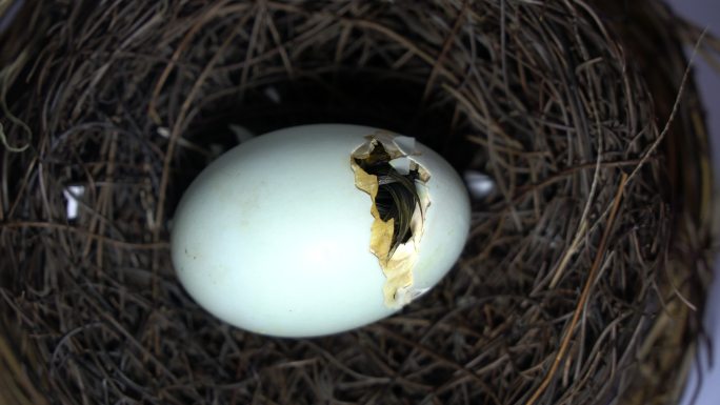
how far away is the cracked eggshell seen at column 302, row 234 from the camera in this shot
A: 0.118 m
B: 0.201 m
B
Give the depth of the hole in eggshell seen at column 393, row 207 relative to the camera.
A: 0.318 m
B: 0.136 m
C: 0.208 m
C
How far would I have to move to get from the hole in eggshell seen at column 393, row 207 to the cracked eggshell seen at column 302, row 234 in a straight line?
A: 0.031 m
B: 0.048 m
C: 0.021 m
C
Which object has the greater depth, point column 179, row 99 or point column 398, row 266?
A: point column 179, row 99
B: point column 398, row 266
A
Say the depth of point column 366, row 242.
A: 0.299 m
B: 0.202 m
B
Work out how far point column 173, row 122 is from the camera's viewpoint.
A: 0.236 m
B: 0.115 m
A
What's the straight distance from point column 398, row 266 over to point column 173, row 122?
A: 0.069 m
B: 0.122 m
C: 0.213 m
A
